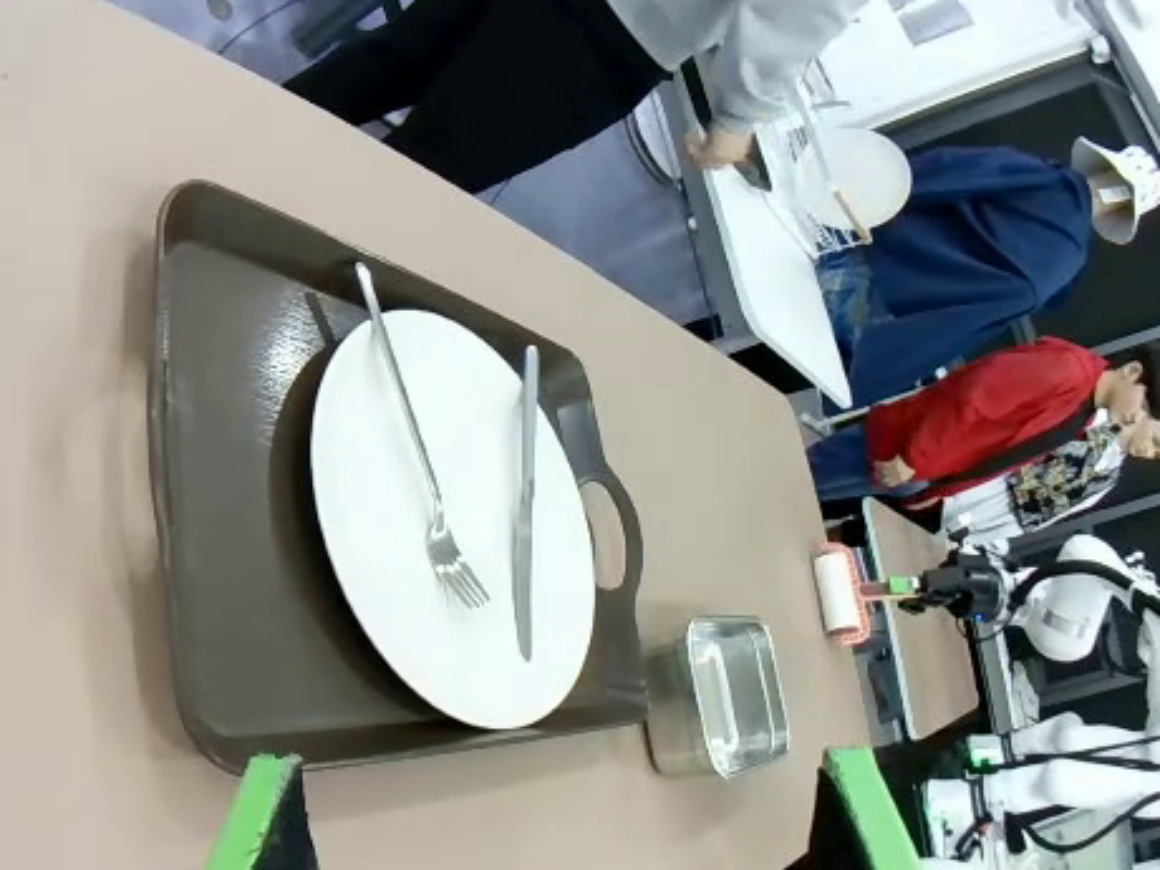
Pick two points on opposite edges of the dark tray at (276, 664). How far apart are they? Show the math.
True size ≈ 27.9 cm
Opposite edges: (369, 255), (421, 752)
Size in the image = √((421 − 369)² + (752 − 255)²) = 500 px
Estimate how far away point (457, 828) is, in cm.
48.7
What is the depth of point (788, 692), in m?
0.978
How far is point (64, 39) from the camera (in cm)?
38.3
